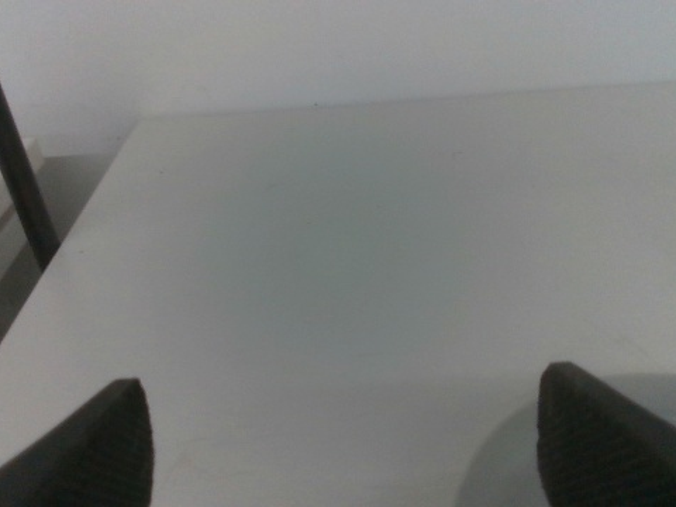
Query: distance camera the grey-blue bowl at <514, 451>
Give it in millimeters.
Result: Looks like 266 mm.
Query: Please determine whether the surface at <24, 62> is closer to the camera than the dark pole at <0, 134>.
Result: no
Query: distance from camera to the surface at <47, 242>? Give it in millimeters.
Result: It's roughly 454 mm from the lens.
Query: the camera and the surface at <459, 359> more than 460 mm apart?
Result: no
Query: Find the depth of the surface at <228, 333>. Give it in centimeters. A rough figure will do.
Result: About 35 cm from the camera.
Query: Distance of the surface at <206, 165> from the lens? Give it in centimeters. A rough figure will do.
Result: Around 54 cm.
